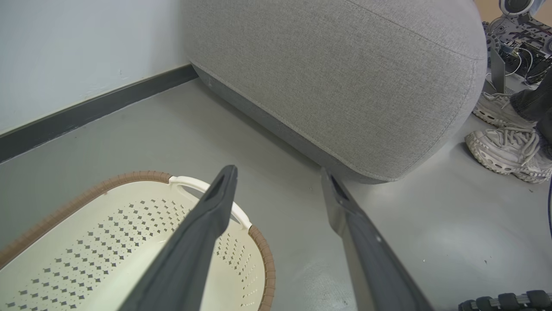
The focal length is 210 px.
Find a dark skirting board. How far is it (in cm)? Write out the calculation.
Position in the image: (86, 114)
Edges: (90, 99), (98, 118)
Apparent span = sqrt((98 - 90)^2 + (118 - 99)^2) = 21 px
True span: about 4.4 cm
Distance = focal length * true span / apparent span = 210 * 4.4 / 21 = 44.0 cm
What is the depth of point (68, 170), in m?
0.371
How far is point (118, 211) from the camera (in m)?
0.269
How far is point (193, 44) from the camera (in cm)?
44.5
